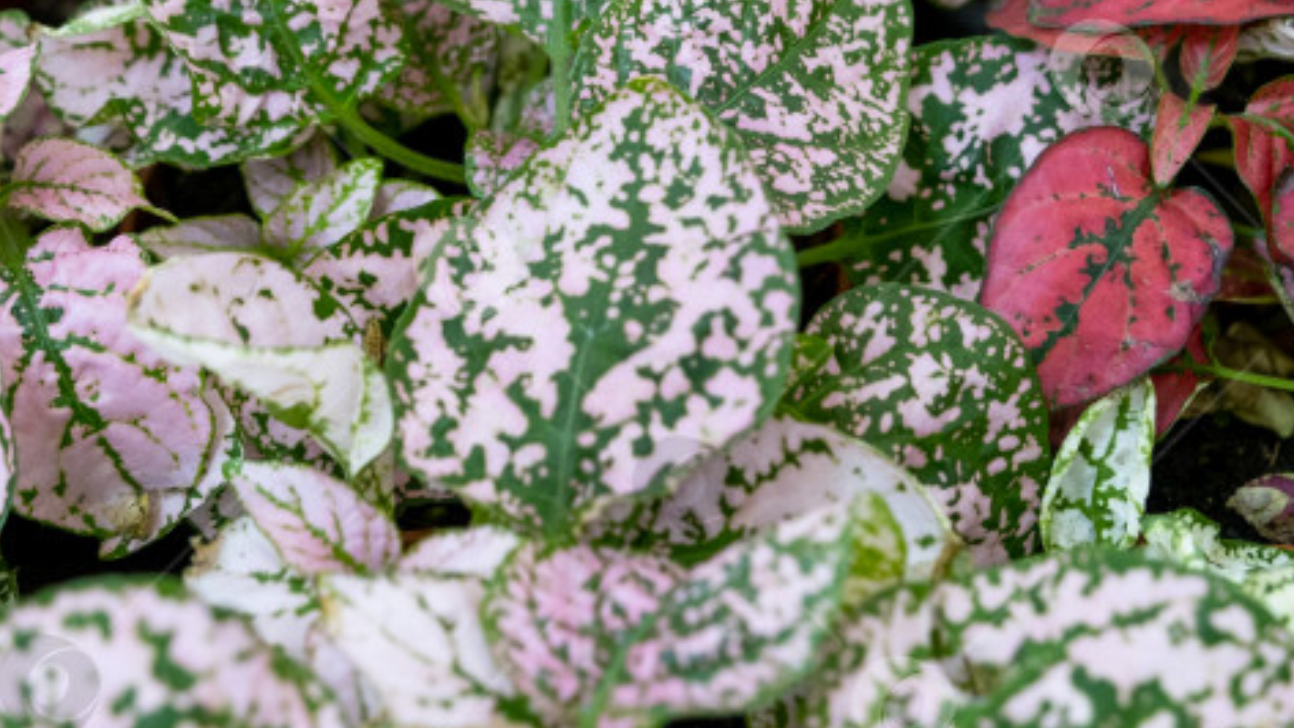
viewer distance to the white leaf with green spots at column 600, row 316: 284 mm.
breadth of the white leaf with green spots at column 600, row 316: 53 mm.
